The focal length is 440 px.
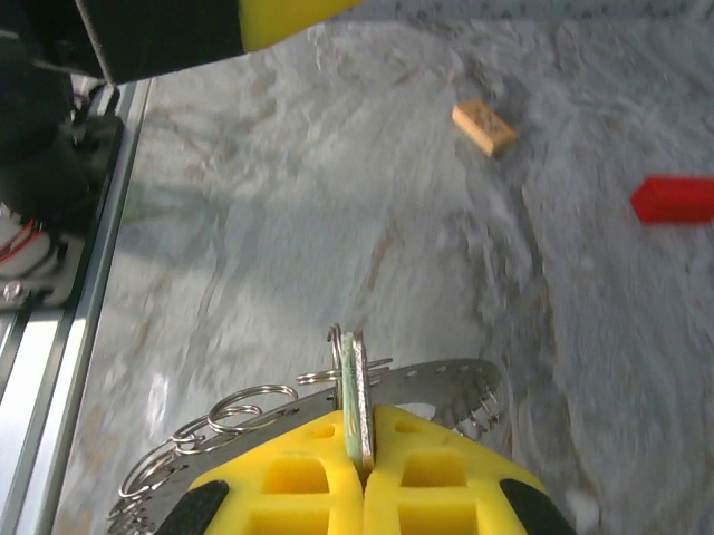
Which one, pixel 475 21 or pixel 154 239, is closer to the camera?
pixel 154 239

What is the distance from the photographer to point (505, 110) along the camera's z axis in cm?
44.0

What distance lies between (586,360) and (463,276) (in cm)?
10.1

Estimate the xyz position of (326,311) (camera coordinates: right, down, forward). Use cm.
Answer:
(-2.3, 3.1, 30.9)

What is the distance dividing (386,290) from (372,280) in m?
0.013

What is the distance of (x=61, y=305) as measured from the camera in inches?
11.71

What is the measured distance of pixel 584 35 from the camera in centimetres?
52.7

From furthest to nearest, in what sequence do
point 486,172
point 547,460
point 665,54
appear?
1. point 665,54
2. point 486,172
3. point 547,460

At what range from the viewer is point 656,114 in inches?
17.71

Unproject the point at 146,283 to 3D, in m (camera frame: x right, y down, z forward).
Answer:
(-0.153, 0.011, 0.314)

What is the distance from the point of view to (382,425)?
0.273 feet

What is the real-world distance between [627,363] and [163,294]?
1.077 ft

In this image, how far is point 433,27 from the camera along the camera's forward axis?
51.9cm

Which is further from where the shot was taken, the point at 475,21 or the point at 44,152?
the point at 475,21

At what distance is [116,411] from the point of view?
0.869 feet

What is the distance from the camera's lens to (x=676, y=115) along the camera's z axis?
45.0 centimetres

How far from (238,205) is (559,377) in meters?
0.273
